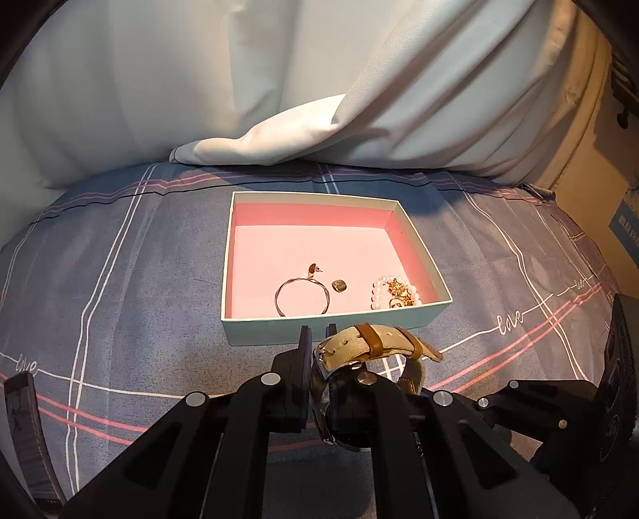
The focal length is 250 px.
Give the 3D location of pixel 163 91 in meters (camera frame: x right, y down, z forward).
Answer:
(-0.220, -0.250, 0.224)

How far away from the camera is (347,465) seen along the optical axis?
0.14 meters

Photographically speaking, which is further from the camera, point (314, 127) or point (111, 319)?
point (314, 127)

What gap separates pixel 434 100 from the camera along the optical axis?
0.24m

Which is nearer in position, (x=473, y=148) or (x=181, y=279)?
(x=181, y=279)

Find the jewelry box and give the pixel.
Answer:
[279, 328]

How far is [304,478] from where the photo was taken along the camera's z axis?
129 mm

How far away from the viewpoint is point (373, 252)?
0.972 ft

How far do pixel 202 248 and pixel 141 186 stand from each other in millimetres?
206

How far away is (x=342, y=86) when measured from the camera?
10.07 inches

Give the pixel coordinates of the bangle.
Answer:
[302, 296]

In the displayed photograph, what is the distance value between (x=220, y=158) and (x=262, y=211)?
13.2 cm

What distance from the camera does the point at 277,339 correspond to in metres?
0.19

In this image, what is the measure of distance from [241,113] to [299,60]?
13.9 cm

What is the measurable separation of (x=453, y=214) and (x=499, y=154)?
27.4 cm

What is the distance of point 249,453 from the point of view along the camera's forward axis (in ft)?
0.16

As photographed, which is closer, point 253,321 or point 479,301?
point 253,321

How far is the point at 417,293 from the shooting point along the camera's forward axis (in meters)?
0.26

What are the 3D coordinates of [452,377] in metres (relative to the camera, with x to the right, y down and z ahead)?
(0.131, 0.107, 0.199)
